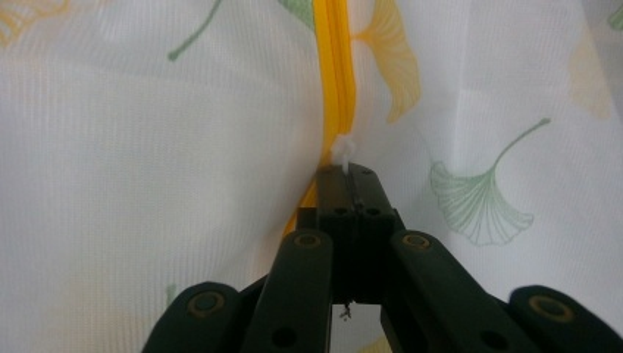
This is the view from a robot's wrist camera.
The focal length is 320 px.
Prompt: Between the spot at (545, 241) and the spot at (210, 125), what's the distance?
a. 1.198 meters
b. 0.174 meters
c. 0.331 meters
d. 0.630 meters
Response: b

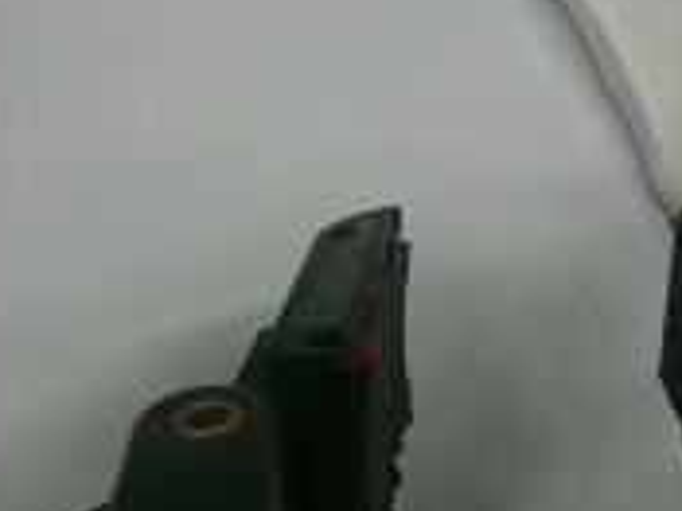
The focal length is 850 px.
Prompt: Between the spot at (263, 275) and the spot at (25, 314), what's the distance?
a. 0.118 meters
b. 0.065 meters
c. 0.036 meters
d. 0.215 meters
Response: c

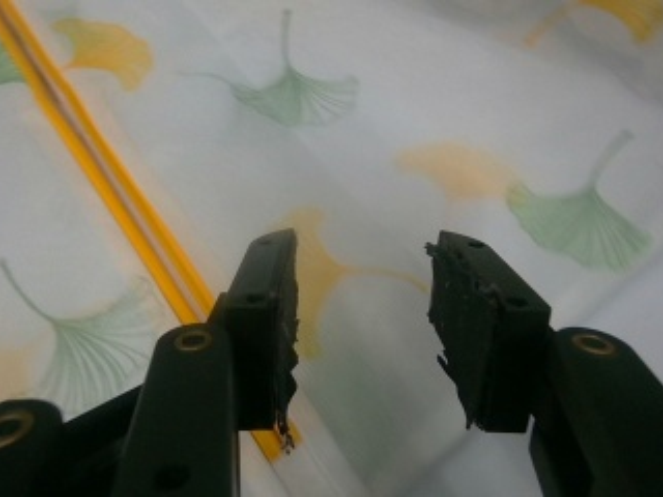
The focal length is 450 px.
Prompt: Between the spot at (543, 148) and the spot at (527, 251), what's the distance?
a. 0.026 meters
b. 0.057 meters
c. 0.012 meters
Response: b

